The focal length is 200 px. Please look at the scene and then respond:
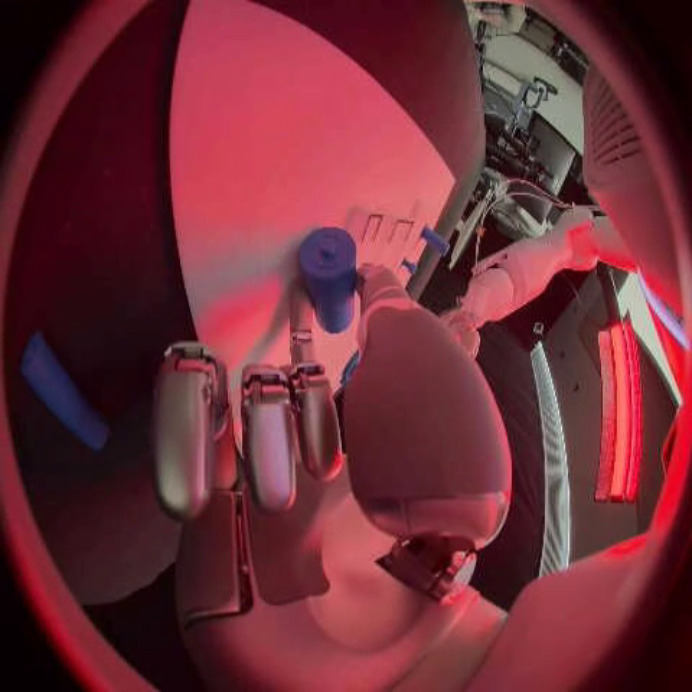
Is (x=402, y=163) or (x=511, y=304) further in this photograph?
(x=511, y=304)

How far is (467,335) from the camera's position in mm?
339

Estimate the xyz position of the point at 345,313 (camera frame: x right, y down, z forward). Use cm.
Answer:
(0.3, -2.0, 15.5)

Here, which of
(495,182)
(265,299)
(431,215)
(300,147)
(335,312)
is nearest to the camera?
(300,147)

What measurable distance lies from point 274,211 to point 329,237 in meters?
0.049

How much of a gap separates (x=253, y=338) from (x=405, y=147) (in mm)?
164

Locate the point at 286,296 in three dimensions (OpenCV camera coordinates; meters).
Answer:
(-0.036, -0.026, 0.123)

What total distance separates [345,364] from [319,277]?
244 millimetres

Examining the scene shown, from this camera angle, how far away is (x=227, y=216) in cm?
6.3

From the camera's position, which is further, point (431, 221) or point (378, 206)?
point (431, 221)

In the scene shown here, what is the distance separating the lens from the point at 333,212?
0.365 feet

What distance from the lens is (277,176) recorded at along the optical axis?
0.229 feet

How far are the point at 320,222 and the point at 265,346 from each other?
7.7 cm

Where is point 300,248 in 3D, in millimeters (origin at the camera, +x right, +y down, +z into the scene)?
(-25, -47, 112)

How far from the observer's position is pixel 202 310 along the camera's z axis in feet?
0.251

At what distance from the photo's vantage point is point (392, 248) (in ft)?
0.556

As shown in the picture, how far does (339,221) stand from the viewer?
120mm

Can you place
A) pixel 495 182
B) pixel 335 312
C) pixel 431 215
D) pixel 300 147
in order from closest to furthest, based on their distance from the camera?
pixel 300 147 → pixel 335 312 → pixel 431 215 → pixel 495 182

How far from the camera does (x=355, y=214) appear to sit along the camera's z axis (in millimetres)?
127

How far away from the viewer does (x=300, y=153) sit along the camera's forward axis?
70 mm

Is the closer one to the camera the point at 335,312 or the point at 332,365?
the point at 335,312
